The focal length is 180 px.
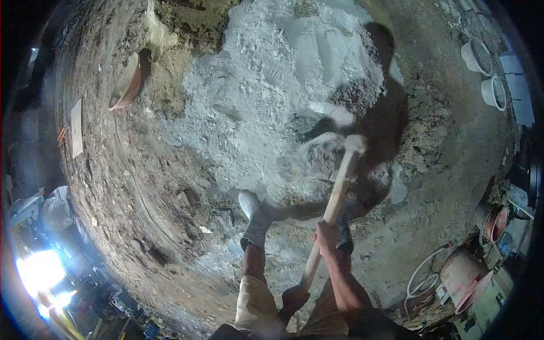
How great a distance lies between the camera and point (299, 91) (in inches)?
23.85

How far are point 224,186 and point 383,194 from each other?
88.2 cm

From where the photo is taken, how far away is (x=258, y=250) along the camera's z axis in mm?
686

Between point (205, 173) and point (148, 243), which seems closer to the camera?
point (205, 173)

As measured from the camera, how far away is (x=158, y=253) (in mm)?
1149

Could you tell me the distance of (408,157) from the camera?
0.738m

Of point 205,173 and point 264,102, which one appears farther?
point 205,173

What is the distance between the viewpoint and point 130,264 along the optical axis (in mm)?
1299

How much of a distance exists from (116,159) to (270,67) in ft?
4.505

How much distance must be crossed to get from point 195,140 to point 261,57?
20.84 inches

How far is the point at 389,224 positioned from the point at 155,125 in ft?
5.184

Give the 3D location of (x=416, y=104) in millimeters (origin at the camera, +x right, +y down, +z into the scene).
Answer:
(747, -335, 639)

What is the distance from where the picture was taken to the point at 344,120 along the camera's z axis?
0.639 meters

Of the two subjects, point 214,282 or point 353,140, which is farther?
point 214,282

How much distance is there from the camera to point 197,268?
44.33 inches

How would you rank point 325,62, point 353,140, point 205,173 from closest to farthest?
1. point 353,140
2. point 325,62
3. point 205,173

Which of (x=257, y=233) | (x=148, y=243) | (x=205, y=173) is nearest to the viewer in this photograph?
(x=257, y=233)

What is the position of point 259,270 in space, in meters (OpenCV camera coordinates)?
(-0.055, 0.409, 0.607)

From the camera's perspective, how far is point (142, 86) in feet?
2.664

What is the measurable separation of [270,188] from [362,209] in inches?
20.51

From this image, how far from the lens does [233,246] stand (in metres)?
1.027

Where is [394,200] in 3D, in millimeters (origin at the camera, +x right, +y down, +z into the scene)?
(705, 188, 823)

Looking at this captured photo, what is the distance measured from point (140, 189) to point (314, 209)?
121.5 centimetres
